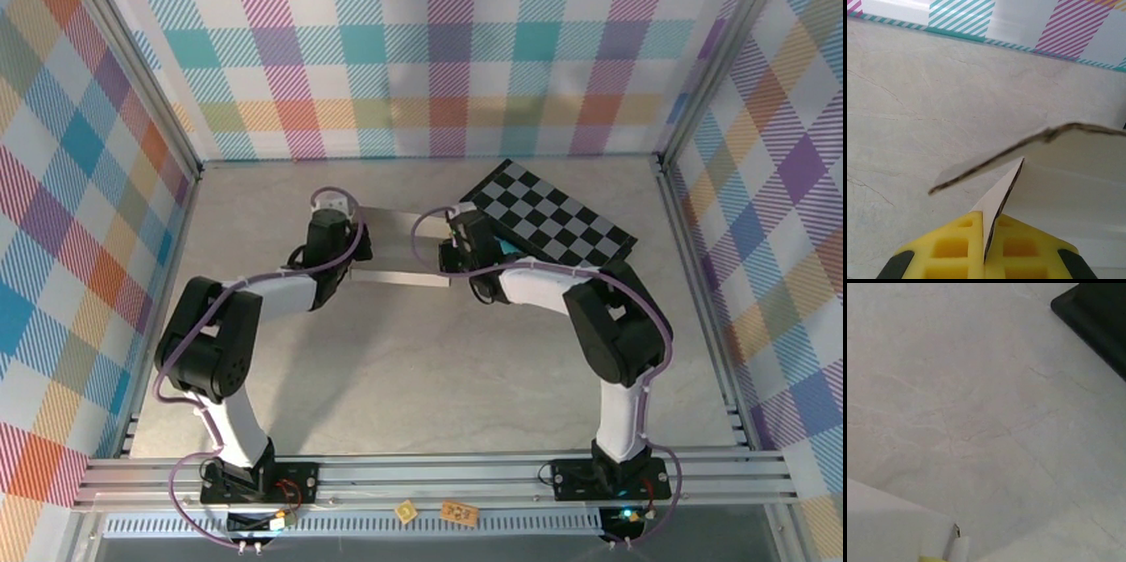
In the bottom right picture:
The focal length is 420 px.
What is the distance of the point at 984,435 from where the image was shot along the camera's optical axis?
182 millimetres

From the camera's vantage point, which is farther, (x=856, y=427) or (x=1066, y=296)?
(x=1066, y=296)

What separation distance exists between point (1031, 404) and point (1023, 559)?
0.212ft

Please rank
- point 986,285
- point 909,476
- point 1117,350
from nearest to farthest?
1. point 909,476
2. point 1117,350
3. point 986,285

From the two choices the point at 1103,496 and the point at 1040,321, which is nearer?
the point at 1103,496

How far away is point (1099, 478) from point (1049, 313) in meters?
0.082

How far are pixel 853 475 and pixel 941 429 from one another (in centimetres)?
4.3

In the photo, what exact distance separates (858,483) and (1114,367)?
0.400 feet

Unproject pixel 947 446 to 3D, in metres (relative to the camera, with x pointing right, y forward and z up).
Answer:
(-0.017, 0.179, -0.010)

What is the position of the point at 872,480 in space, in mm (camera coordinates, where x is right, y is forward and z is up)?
(-48, 171, -24)

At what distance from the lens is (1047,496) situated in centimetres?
17.3

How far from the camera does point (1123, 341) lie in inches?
7.51

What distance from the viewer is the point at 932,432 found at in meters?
0.181

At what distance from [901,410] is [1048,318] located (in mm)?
83

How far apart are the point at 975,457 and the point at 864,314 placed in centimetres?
9.3

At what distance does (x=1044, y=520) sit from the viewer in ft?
0.554

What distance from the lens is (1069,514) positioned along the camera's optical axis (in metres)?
0.171

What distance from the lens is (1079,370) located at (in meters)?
0.198

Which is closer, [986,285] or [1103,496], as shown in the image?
[1103,496]

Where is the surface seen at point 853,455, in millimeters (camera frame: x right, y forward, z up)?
(-57, 175, -14)

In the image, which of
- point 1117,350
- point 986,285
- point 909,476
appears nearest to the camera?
point 909,476

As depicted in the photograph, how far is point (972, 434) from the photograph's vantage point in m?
0.182

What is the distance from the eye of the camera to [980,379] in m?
0.194
